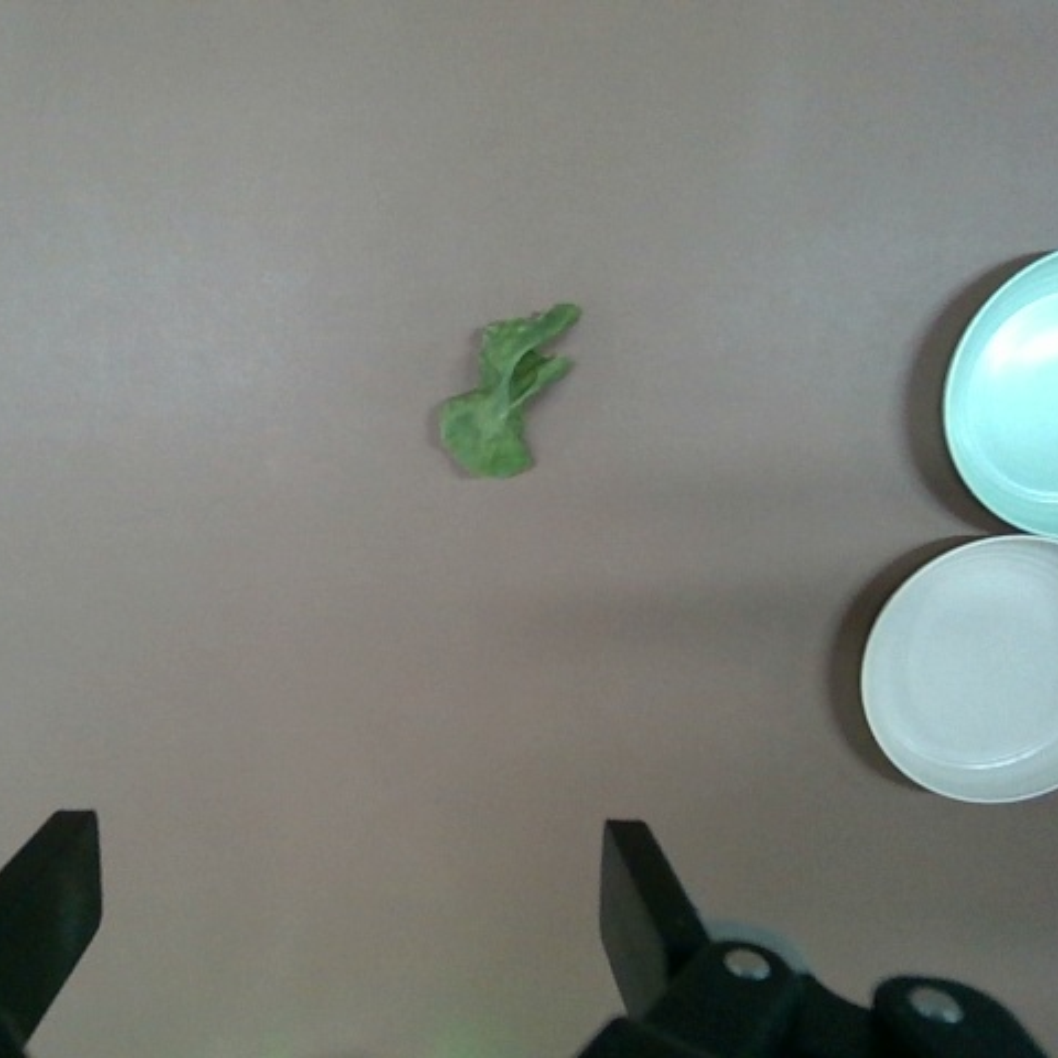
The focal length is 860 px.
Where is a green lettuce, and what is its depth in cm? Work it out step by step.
Position in the image: (508, 395)
Edge pixels: (472, 475), (531, 318)
Size in the image = √((531 − 472)² + (475 − 318)²) = 168 px
Physical size ≈ 11.4 cm
Depth = focal length × physical size / size in the image = 860 × 11.4 / 168 = 58.4 cm
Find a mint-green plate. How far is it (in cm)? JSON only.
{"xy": [1039, 391], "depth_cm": 58.4}
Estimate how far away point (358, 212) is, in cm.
58.6
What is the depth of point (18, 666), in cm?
65.0
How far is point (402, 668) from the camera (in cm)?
64.0
